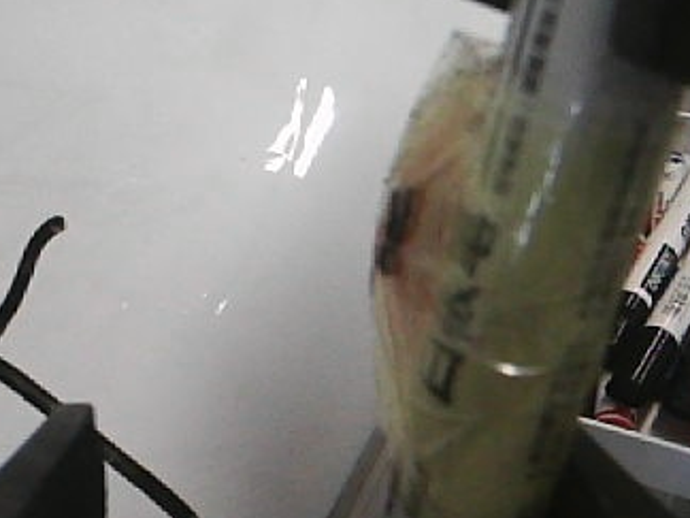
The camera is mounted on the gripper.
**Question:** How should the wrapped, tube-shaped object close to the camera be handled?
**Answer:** Grip it gently around its rounded body so the clear wrapping doesn't slip or tear.

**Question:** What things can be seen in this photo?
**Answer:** Markers, a wrapped tube-shaped object, a black cable and a shiny pale surface.

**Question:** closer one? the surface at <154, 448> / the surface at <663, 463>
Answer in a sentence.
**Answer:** Of the surface at <154, 448> and the surface at <663, 463>, the lower depth value goes to the surface at <154, 448>.

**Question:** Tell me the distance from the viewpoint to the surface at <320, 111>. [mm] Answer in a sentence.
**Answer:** In this image, the depth of the surface at <320, 111> is roughly 230 mm.

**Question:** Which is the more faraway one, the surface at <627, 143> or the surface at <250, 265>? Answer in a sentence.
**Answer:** Comparing how far the surface at <627, 143> and the surface at <250, 265> are from the camera, the farther is the surface at <250, 265>.

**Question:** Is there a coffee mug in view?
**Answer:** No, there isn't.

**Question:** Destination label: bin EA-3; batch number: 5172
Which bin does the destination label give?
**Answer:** EA-3

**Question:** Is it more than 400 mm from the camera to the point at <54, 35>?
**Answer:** No.

